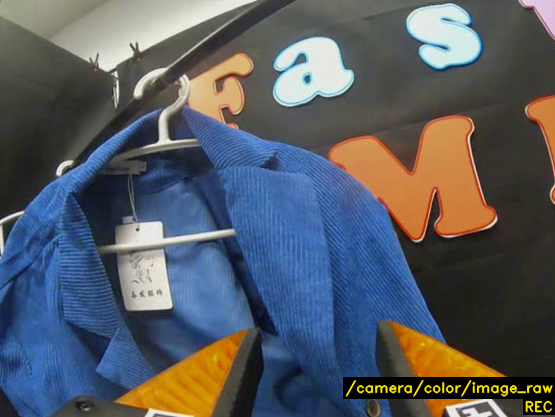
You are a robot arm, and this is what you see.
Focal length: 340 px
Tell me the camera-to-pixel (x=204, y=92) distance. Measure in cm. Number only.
100.1
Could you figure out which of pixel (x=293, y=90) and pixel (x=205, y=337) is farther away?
pixel (x=293, y=90)
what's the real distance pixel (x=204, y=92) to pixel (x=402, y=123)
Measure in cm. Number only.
62.5
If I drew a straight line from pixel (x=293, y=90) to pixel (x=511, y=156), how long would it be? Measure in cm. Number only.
64.1
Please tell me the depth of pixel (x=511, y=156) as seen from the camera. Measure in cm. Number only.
69.6
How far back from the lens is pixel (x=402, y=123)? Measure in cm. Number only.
80.1
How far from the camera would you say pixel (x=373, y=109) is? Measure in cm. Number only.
82.9
